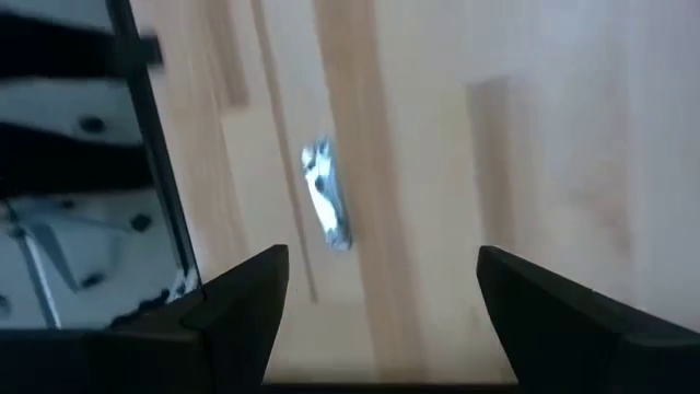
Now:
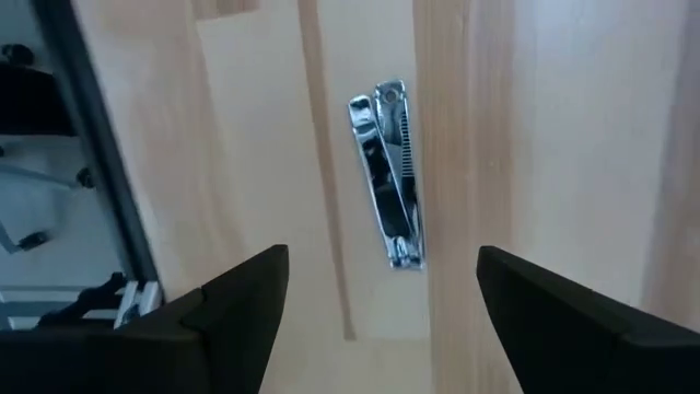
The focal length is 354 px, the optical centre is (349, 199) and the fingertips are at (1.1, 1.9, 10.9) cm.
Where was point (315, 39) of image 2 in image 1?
[282, 124]
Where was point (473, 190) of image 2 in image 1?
[374, 195]
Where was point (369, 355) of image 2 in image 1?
[328, 313]
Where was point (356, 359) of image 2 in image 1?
[320, 317]
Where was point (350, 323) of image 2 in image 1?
[315, 291]
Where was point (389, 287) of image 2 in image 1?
[335, 264]
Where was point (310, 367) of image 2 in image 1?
[292, 326]
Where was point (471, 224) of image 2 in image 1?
[375, 215]
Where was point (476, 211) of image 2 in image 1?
[378, 208]
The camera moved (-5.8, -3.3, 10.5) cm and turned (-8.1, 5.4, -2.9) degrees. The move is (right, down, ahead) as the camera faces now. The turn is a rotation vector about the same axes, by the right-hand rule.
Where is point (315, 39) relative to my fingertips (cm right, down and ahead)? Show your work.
In image 1: (282, 124)
Lens distortion: small
Corrected for the turn = (282, 124) rotated by (8.1, -5.4, 2.9) degrees = (248, 63)
Disparity in x = 248 - 315 = -67 px
Pixels from centre = 248 - 349 = -101 px
Depth = (focal length · move right - pixels from centre · move ahead) / disparity = (354 · (-5.8) - (-101) · 10.5) / (-67) = (-2053.2 - (-1060.5)) / (-67) = -992.7 / (-67) = 14.8 cm
Right of the camera = (x - centre x) · depth / focal length = (315 - 349) · 14.8 / 354 = -1.4 cm
Down from the camera = (y - centre y) · depth / focal length = (39 - 199) · 14.8 / 354 = -6.7 cm
From the fingertips = (right, down, depth) - fingertips = (-1.4, -6.7, 14.8) - (1.1, 1.9, 10.9) = (-2.5, -8.6, 3.9) cm
If I closed now, would that point be between the fingertips? no
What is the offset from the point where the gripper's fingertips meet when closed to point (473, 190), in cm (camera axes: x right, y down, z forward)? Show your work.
In image 1: (374, 195)
Lens distortion: small
Corrected for the turn = (374, 195) rotated by (8.1, -5.4, 2.9) degrees = (342, 145)
Disparity in x = 342 - 473 = -131 px
Pixels from centre = 342 - 349 = -7 px
Depth = (focal length · move right - pixels from centre · move ahead) / disparity = (354 · (-5.8) - (-7) · 10.5) / (-131) = (-2053.2 - (-73.5)) / (-131) = -1979.7 / (-131) = 15.1 cm
Right of the camera = (x - centre x) · depth / focal length = (473 - 349) · 15.1 / 354 = 5.3 cm
Down from the camera = (y - centre y) · depth / focal length = (190 - 199) · 15.1 / 354 = -0.4 cm
From the fingertips = (right, down, depth) - fingertips = (5.3, -0.4, 15.1) - (1.1, 1.9, 10.9) = (4.2, -2.3, 4.2) cm
If I closed now, would that point be between the fingertips? no
